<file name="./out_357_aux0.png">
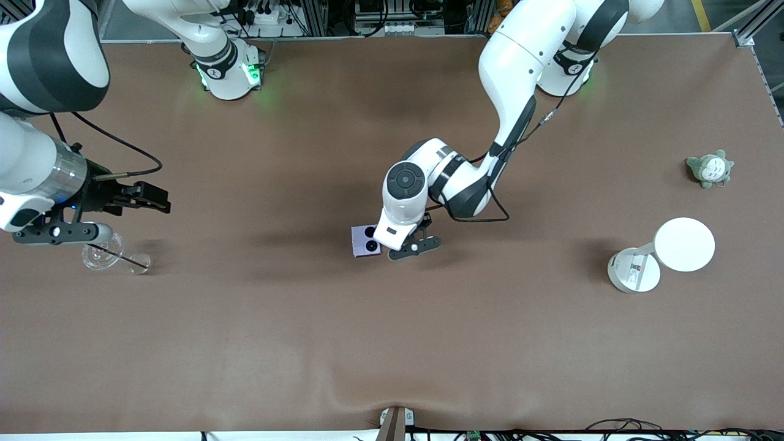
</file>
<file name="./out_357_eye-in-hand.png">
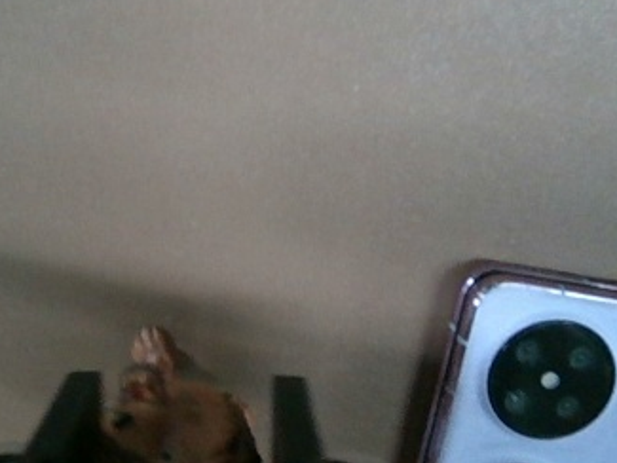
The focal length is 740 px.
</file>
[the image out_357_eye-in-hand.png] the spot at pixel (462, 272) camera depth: 19.7 centimeters
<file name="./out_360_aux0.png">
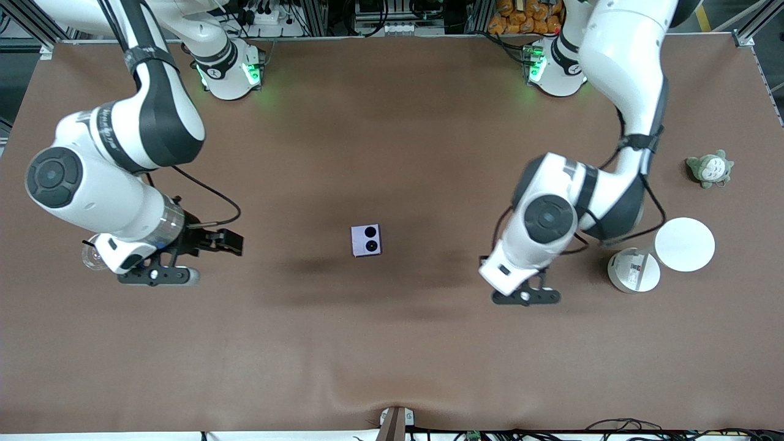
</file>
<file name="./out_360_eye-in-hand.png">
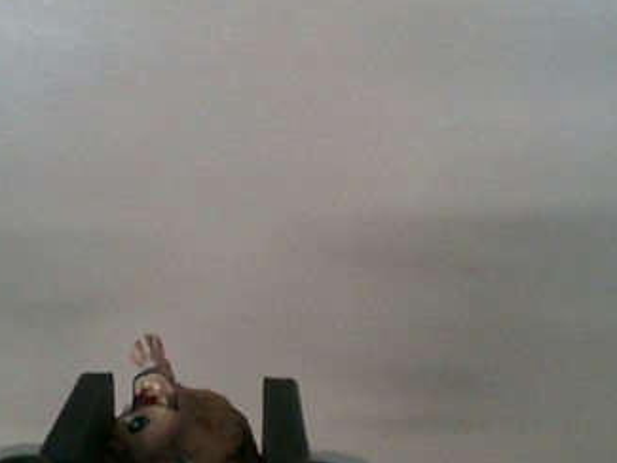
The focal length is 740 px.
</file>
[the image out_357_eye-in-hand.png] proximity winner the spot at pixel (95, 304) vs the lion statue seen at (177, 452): The lion statue seen at (177, 452)
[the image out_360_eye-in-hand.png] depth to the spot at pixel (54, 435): 13.3 centimeters
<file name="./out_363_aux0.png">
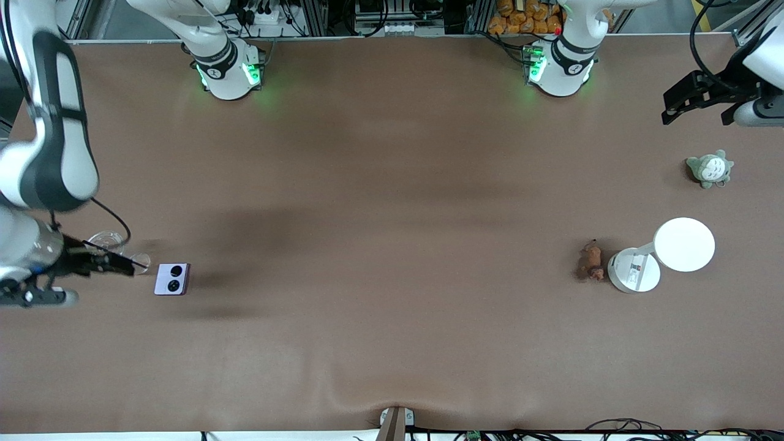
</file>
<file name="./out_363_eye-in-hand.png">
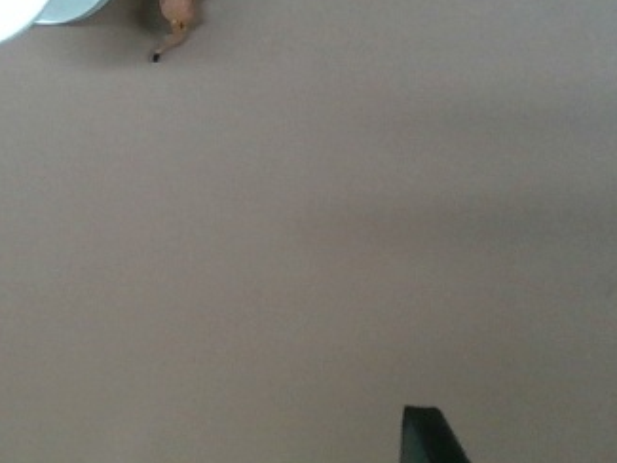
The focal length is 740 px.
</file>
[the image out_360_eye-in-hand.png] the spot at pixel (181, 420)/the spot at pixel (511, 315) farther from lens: The spot at pixel (511, 315)
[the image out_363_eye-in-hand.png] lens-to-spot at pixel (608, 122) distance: 66.2 centimeters
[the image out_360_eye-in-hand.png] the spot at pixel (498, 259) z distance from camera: 32.4 centimeters
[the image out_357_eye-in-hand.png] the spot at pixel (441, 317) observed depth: 20.0 centimeters
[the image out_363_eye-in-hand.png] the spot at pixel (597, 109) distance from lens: 65.7 centimeters
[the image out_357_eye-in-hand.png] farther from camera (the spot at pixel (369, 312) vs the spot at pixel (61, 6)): The spot at pixel (369, 312)
